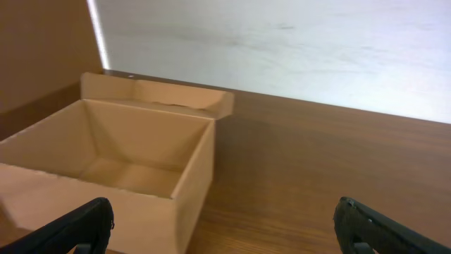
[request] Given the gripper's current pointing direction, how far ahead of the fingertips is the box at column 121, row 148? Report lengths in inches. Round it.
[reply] 9
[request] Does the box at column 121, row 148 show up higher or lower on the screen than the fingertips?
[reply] higher
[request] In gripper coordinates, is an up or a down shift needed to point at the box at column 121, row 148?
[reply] down
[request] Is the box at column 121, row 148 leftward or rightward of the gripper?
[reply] left
